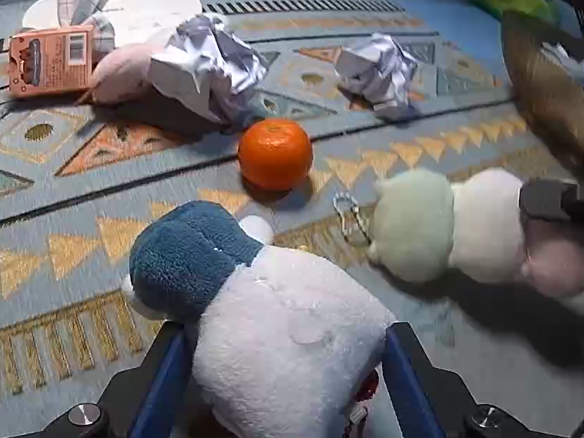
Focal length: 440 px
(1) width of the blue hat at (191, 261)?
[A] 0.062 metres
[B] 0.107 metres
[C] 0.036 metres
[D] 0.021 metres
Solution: C
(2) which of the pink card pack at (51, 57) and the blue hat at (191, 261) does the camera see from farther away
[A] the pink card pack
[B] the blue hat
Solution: A
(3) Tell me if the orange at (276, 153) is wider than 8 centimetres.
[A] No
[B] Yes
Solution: A
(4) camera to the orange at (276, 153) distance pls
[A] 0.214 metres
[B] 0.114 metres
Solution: A
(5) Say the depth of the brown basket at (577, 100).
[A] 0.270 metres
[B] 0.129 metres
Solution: A
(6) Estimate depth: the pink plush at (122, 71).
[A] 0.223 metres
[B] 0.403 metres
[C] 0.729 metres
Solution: A
